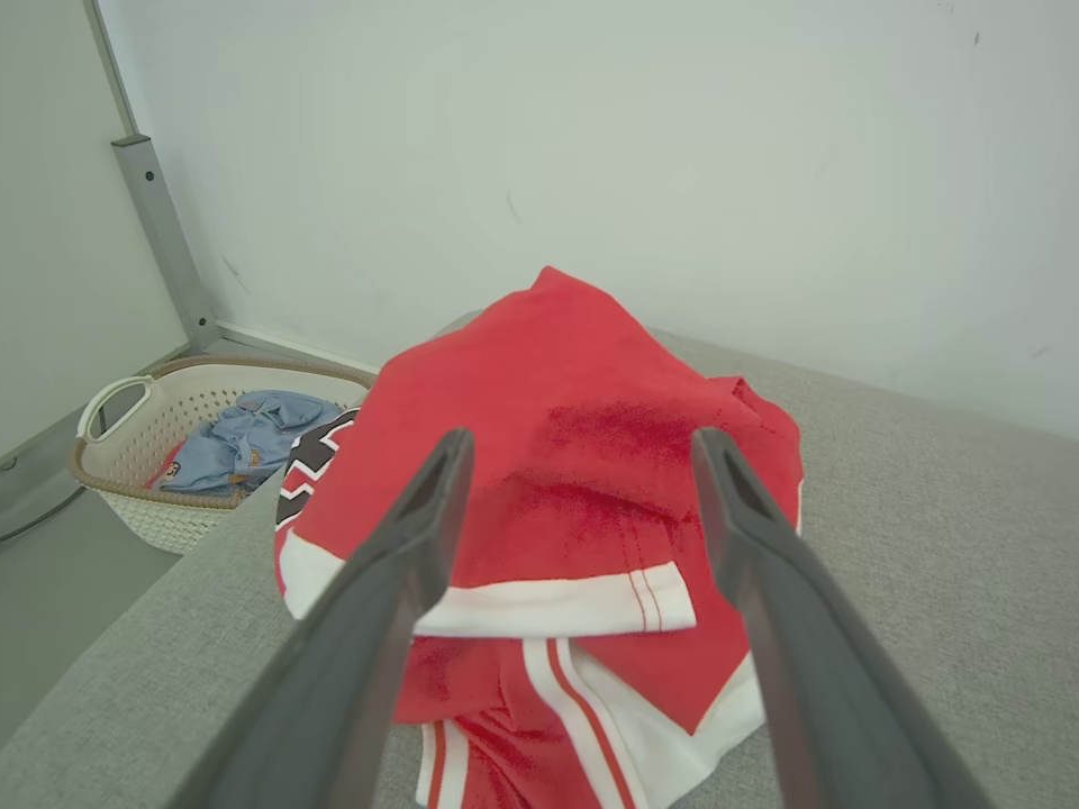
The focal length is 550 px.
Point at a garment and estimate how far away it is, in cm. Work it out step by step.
Pixel: (555, 450)
Edges: (424, 342), (713, 771)
Size in the image = √((713 - 424)² + (771 - 342)²) = 517 px
Physical size ≈ 19.2 cm
Distance from the camera = focal length · physical size / size in the image = 550 · 19.2 / 517 = 20.4 cm
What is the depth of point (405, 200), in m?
0.644
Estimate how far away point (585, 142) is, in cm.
54.4
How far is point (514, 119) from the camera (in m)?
0.553
